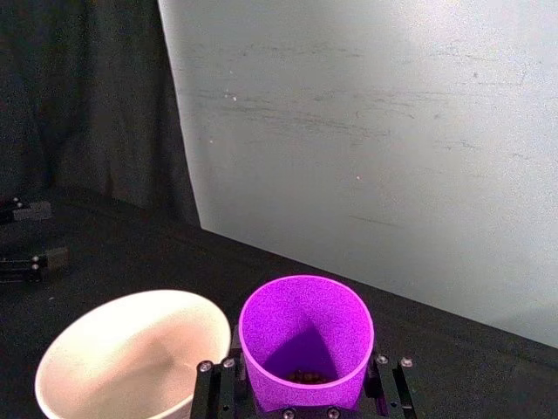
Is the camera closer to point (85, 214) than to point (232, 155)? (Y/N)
Y
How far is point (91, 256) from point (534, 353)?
It comes to 57 cm.
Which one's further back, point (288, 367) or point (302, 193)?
Point (302, 193) is further away.
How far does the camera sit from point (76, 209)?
Roughly 67 cm from the viewpoint.
